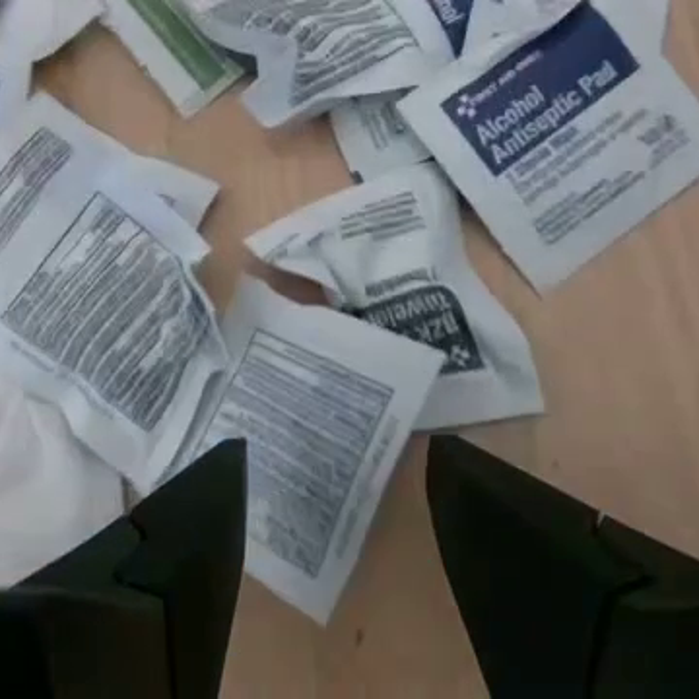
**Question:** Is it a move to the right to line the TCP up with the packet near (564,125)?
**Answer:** yes

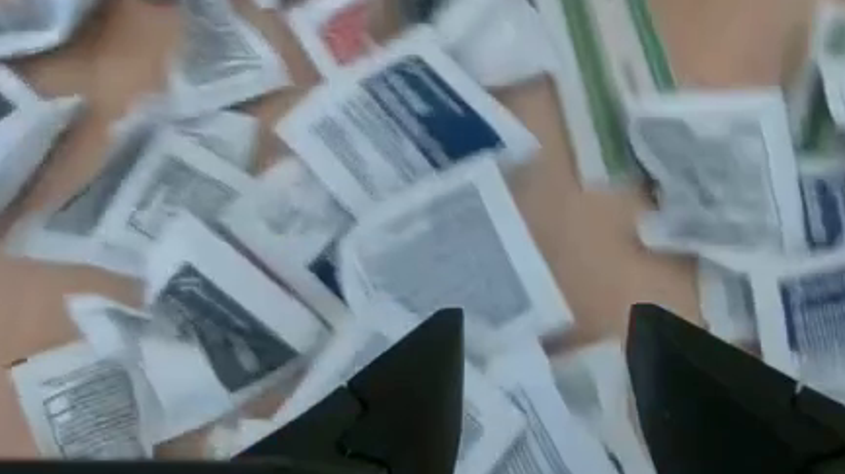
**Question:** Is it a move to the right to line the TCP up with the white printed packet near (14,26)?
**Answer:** no

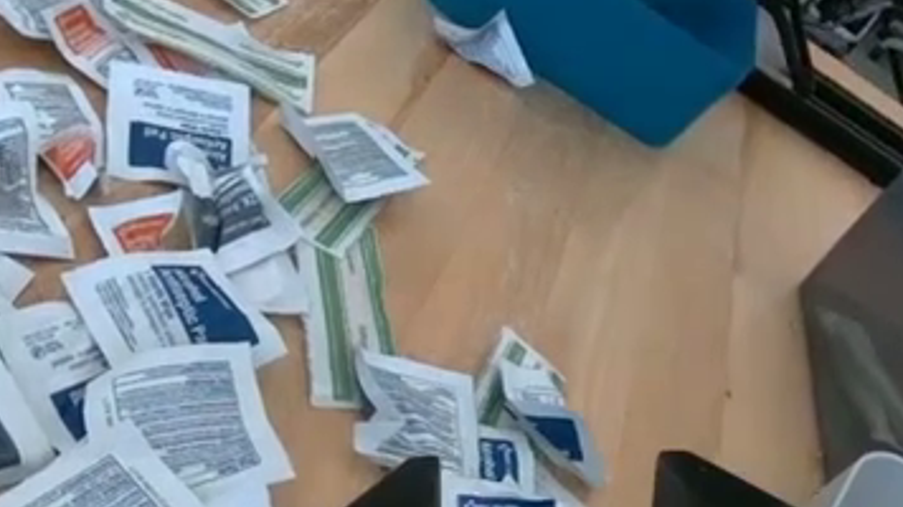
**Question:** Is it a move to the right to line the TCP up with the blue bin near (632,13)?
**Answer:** yes

